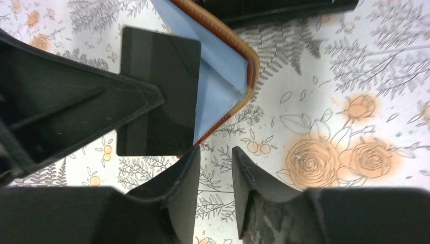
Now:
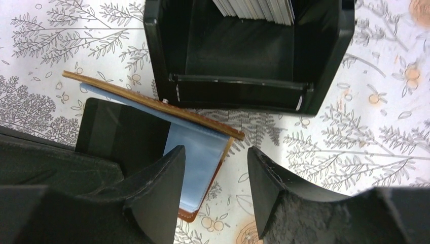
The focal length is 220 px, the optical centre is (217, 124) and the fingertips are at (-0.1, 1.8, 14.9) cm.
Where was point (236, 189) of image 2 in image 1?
[278, 111]
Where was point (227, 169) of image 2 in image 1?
[267, 91]
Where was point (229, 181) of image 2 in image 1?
[271, 103]
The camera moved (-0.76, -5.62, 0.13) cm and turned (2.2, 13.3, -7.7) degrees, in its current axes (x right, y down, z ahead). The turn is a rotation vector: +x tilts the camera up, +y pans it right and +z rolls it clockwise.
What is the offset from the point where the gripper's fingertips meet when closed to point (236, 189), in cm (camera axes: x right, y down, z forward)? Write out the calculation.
Match in image 1: (278, 111)
Lens distortion: small
With the camera's turn undone = (278, 111) rotated by (-2.2, -13.3, 7.7) degrees = (226, 124)
Disparity in y = 124 - 189 = -65 px
Pixels from centre = 124 - 124 = 0 px
Depth = (focal length * move down - pixels from centre * move ahead) / disparity = (220 * (-5.62) - 0 * 0.13) / (-65) = (-1236.4 - 0) / (-65) = -1236.4 / (-65) = 19.0 cm
Right of the camera = (x - centre x) * depth / focal length = (236 - 217) * 19.0 / 220 = 1.6 cm
Down from the camera = (y - centre y) * depth / focal length = (189 - 124) * 19.0 / 220 = 5.6 cm
Offset = (right, down, depth) - fingertips = (1.6, 5.6, 19.0) - (-0.1, 1.8, 14.9) = (1.7, 3.8, 4.1) cm
Between the fingers? no
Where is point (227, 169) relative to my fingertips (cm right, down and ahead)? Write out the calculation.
Match in image 1: (267, 91)
Lens distortion: small
With the camera's turn undone = (267, 91) rotated by (-2.2, -13.3, 7.7) degrees = (218, 104)
Disparity in y = 104 - 169 = -65 px
Pixels from centre = 104 - 124 = -20 px
Depth = (focal length * move down - pixels from centre * move ahead) / disparity = (220 * (-5.62) - (-20) * 0.13) / (-65) = (-1236.4 - (-2.6)) / (-65) = -1233.8 / (-65) = 19.0 cm
Right of the camera = (x - centre x) * depth / focal length = (227 - 217) * 19.0 / 220 = 0.9 cm
Down from the camera = (y - centre y) * depth / focal length = (169 - 124) * 19.0 / 220 = 3.9 cm
Offset = (right, down, depth) - fingertips = (0.9, 3.9, 19.0) - (-0.1, 1.8, 14.9) = (1.0, 2.1, 4.1) cm
Between the fingers? no
